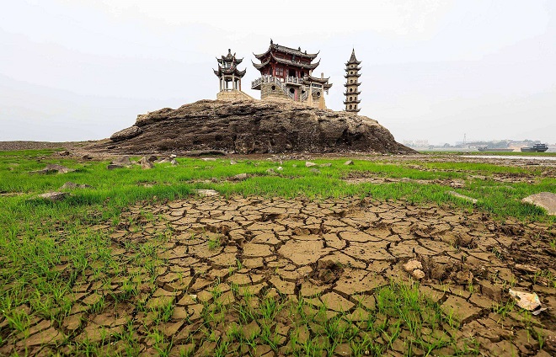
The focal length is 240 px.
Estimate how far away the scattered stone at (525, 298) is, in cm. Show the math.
Endpoints: (511, 297), (541, 302)
Physical size ≈ 20.2 cm
Size in pixels = √((541 − 511)² + (302 − 297)²) = 30 px
Distance = focal length × physical size / size in pixels = 240 × 20.2 / 30 = 161.6 cm
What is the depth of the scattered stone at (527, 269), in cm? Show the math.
Endpoints: (514, 265), (539, 271)
Physical size ≈ 21.3 cm
Size in pixels = √((539 − 514)² + (271 − 265)²) = 26 px
Distance = focal length × physical size / size in pixels = 240 × 21.3 / 26 = 196.6 cm
